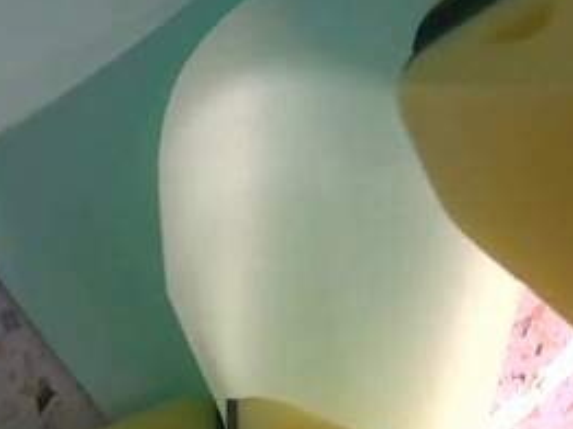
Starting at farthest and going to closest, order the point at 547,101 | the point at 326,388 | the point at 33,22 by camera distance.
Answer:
1. the point at 326,388
2. the point at 33,22
3. the point at 547,101

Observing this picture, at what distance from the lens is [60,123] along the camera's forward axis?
8.1cm

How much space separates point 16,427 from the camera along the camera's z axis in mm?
87

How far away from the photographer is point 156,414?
8.5 centimetres

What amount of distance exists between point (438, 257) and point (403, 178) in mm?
12

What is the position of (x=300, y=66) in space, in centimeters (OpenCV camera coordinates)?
(0.1, -1.6, 9.2)

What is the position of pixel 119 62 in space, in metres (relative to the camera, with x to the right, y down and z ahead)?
(-0.017, -0.015, 0.083)

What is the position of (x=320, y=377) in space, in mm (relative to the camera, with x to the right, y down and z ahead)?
(4, 19, 103)

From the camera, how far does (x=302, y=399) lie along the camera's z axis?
10.3 cm

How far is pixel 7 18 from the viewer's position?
0.076 meters

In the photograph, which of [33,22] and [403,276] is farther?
[403,276]

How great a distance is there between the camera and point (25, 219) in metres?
0.082

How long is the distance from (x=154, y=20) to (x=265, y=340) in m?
0.038

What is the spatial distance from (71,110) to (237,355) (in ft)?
0.111

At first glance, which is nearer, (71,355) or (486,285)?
(71,355)

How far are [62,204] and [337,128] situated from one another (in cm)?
3.2

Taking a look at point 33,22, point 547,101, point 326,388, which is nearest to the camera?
point 547,101

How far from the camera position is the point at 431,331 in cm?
11.0

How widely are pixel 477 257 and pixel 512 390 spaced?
0.022 meters

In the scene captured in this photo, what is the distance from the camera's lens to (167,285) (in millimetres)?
91

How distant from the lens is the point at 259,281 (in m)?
0.096

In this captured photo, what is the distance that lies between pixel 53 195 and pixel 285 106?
27mm
